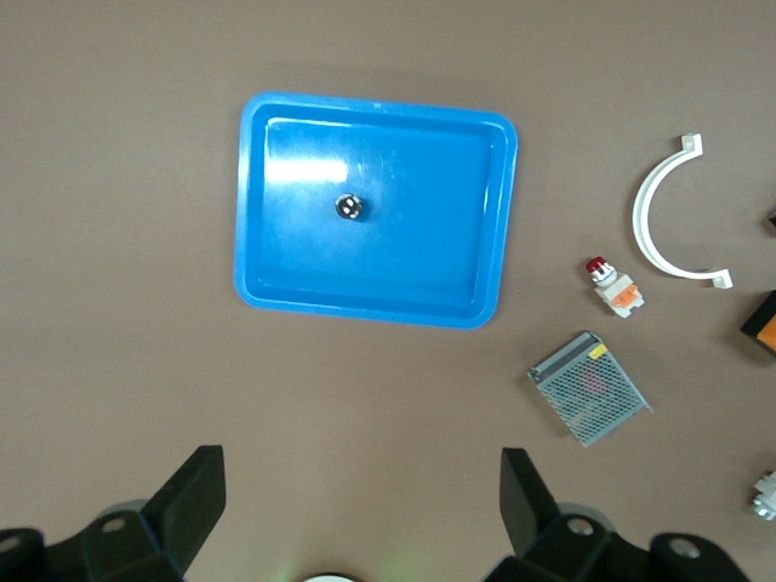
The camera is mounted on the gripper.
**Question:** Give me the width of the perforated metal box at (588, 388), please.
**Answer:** 10 centimeters.

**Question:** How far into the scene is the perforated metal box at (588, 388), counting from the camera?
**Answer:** 60 centimeters.

